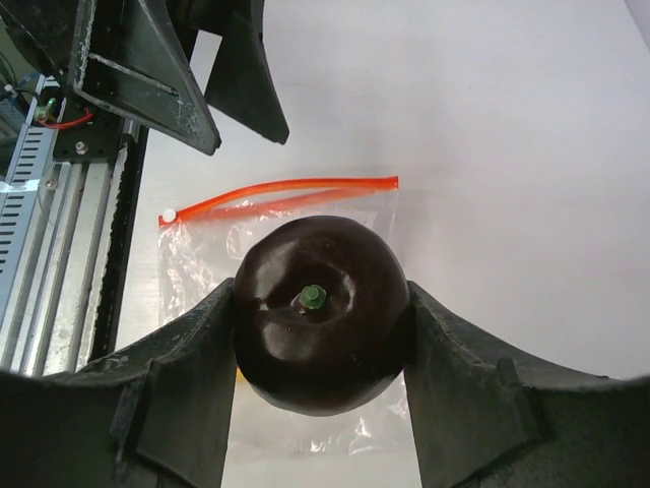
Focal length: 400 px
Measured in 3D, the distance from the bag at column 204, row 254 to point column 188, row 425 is 14.2 inches.
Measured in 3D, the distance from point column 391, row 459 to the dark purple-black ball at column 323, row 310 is 11.9 inches.
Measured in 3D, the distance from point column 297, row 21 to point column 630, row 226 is 20.2 inches.
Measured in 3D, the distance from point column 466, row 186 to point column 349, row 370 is 16.2 inches.
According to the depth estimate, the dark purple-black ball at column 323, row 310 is 4.4 inches from the camera.
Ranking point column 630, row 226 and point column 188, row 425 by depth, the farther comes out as point column 630, row 226.
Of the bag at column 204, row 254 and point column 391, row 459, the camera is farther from the bag at column 204, row 254.
